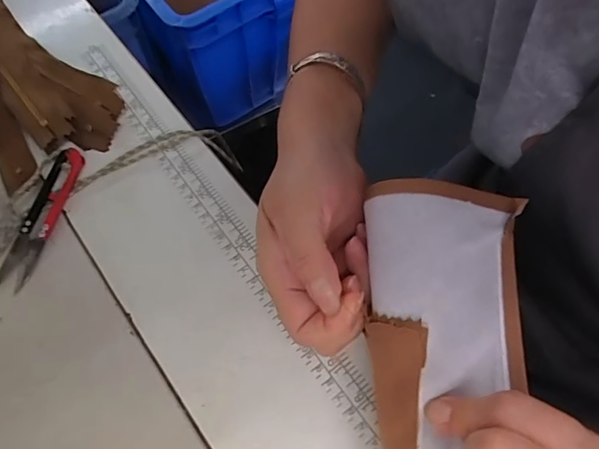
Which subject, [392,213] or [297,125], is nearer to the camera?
[392,213]

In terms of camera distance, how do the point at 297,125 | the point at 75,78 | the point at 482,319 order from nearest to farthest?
the point at 482,319 → the point at 297,125 → the point at 75,78

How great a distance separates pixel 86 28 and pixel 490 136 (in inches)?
13.76

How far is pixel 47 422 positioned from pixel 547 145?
32.9 cm

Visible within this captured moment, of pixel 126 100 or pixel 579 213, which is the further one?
pixel 126 100

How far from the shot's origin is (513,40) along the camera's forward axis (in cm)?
26.3

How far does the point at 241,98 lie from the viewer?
648 millimetres

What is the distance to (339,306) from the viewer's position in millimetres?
219

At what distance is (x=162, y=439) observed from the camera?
0.814ft

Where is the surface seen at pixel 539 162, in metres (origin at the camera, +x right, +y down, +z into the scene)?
(0.139, -0.036, 0.257)

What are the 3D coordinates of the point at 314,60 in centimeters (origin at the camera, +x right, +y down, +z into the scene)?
(1.0, -11.0, 29.9)

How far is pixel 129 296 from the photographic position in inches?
11.29

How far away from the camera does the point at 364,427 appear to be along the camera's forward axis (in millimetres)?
248

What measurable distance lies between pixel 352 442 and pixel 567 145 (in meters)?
0.203

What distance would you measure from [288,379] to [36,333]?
0.534 feet

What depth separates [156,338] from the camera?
27.4 centimetres

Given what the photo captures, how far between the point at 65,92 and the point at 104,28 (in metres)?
0.083

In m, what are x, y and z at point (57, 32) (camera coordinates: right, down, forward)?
(-0.224, -0.177, 0.415)

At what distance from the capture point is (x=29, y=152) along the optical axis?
33.2 centimetres

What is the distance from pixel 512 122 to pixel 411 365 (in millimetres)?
159

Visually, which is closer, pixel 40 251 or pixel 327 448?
pixel 327 448

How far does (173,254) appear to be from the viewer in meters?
0.302

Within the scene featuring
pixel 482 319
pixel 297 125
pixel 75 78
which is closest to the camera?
pixel 482 319
